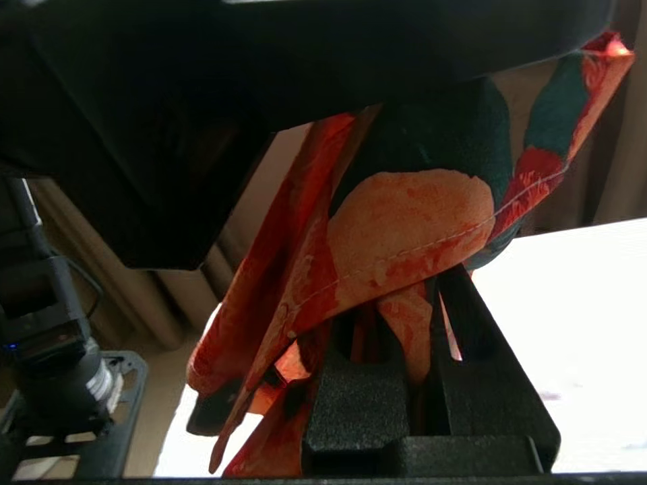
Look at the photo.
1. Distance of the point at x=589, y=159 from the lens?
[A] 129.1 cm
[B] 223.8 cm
A
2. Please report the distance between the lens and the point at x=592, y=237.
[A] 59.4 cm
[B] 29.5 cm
A
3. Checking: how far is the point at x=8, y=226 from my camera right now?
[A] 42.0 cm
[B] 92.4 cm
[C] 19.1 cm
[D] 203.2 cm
A
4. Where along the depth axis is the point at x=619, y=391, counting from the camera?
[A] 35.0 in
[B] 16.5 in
B
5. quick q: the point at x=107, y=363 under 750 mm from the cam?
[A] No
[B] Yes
B
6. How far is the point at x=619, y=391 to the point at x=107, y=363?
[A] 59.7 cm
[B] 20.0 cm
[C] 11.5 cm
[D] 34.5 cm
A
